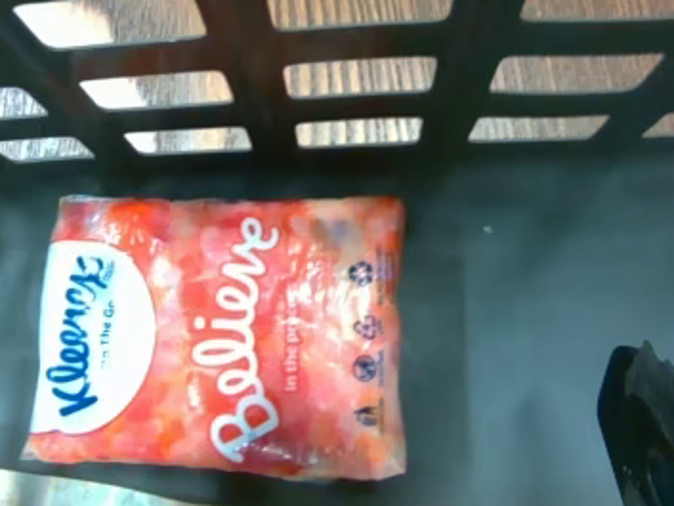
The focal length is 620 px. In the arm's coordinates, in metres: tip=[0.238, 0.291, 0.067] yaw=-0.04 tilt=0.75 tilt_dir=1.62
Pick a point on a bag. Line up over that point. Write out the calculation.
Bag: pixel (218, 338)
Spot straight below the gripper: (295, 379)
Error right in the image: about -0.014 m
Error up in the image: about 0.007 m
Image right, in the arm's axes = (cos(yaw), sin(yaw)) = (cos(-0.04), sin(-0.04)) = (0.999, -0.040)
Image up, in the arm's axes = (-sin(yaw), cos(yaw)) = (0.040, 0.999)
Move = error right * image right + error up * image up = -0.014 * (0.999, -0.040) + 0.007 * (0.040, 0.999) = (-0.014, 0.008) m
Goal = tip + move = (0.238, 0.291) + (-0.014, 0.008) = (0.224, 0.299) m
Distance to move = sqrt((-0.014)^2 + 0.008^2) = 0.016 m
Lined up already (within 0.02 m)? 0.016 < 0.02, so yes
